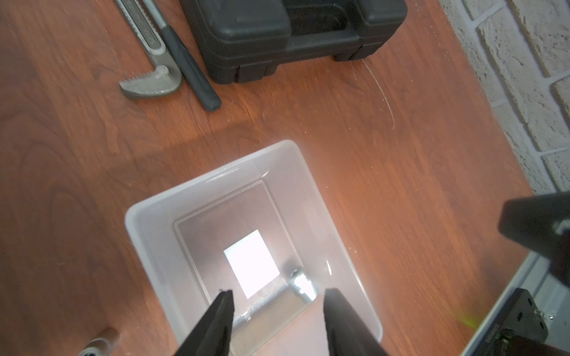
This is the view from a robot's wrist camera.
Prompt: What's the grasp width for the white square at (250, 262)? Roughly is fine. Don't use digits.
Response: Four centimetres.

Prompt: I want to know how far the white square at (250, 262) is from the camera. Roughly is fine. Don't use digits.
Response: Nineteen centimetres.

